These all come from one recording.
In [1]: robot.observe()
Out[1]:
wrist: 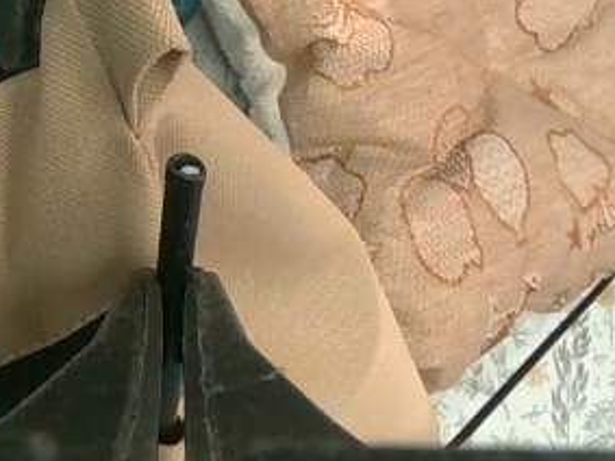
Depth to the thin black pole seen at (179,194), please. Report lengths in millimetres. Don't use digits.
One hundred twenty-nine millimetres.
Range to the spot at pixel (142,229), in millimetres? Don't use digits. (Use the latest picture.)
One hundred forty-two millimetres.
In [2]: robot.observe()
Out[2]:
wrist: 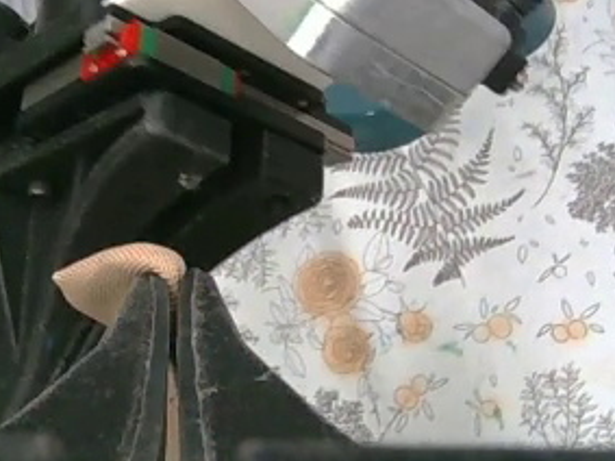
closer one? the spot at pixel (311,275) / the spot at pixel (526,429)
The spot at pixel (526,429).
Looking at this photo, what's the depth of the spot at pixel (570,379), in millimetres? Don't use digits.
Four hundred forty millimetres.
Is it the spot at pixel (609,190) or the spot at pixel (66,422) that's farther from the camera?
The spot at pixel (609,190).
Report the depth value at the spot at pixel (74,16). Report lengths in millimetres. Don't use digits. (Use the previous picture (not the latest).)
One hundred thirty-four millimetres.
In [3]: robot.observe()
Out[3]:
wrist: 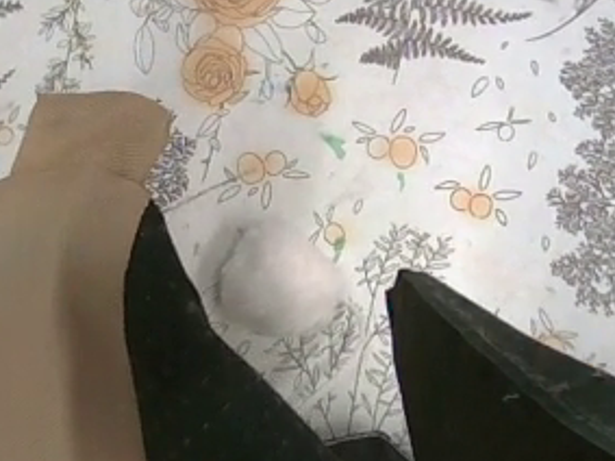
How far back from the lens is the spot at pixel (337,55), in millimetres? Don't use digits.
Three hundred fifty millimetres.
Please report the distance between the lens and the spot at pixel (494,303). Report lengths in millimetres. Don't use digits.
Three hundred forty-five millimetres.
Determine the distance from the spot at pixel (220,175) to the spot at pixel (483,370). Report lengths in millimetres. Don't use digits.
Two hundred forty-two millimetres.
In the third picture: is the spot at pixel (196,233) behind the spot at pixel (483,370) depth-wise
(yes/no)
Yes.
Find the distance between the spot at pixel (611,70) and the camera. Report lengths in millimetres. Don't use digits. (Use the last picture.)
Three hundred fifty-seven millimetres.
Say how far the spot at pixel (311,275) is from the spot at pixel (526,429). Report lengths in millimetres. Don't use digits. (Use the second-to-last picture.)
One hundred forty-three millimetres.
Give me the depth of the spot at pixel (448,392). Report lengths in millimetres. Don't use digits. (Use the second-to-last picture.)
Four hundred fifty-seven millimetres.
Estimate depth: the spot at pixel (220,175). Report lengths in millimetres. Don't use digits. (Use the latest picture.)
Three hundred forty-one millimetres.
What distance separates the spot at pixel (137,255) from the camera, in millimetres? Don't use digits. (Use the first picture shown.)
One hundred forty-three millimetres.
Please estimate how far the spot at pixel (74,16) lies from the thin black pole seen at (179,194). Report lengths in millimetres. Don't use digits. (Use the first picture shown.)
Thirty-five millimetres.
